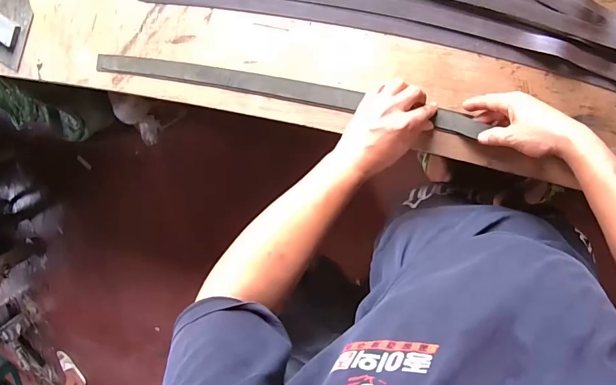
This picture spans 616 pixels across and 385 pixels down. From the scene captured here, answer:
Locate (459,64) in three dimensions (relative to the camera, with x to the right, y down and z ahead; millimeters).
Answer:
(196, -173, 501)

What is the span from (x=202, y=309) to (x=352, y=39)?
1.296 feet

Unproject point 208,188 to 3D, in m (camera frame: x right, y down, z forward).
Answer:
(-0.437, -0.015, 1.759)

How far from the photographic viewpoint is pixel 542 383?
8.10 inches

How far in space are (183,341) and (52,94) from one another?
99.8cm

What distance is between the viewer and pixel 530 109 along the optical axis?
15.88 inches

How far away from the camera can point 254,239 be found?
0.424 m

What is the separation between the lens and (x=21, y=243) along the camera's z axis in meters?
2.126

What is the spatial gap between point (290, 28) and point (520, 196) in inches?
38.90

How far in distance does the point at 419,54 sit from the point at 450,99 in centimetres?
7.4

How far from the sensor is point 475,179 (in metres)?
1.295

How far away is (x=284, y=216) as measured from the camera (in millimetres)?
442

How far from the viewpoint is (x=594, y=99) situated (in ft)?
1.497

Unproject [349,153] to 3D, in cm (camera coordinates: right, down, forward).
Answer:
(4.9, -4.7, 48.9)

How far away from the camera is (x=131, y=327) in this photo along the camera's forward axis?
2151 millimetres

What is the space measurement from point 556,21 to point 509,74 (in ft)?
0.332

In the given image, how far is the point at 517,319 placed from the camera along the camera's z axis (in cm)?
25.9
